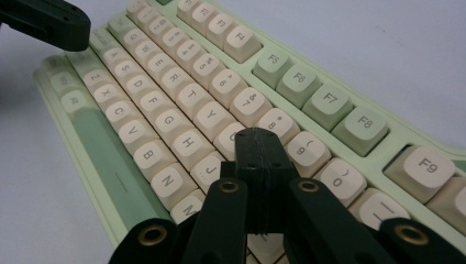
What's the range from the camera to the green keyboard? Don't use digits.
five inches
